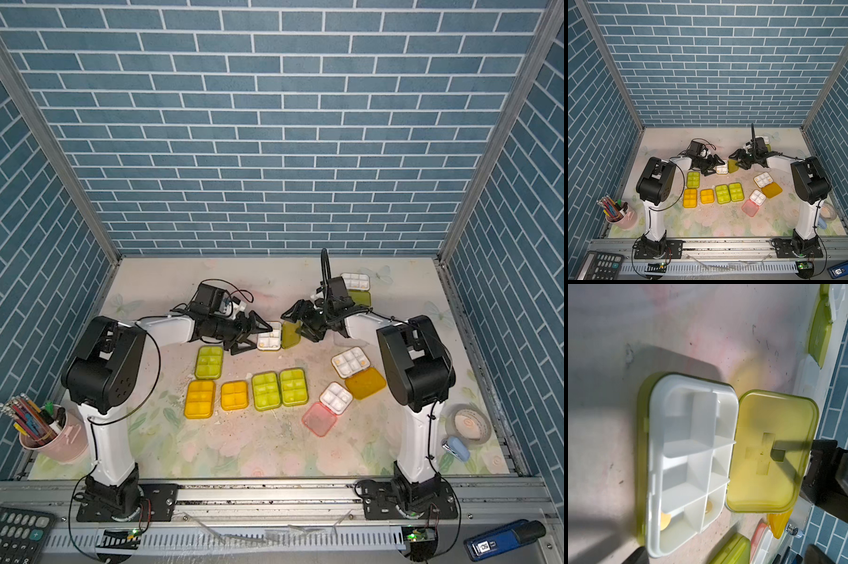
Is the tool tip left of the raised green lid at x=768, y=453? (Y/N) Y.
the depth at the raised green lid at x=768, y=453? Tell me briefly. 14.7 centimeters or so.
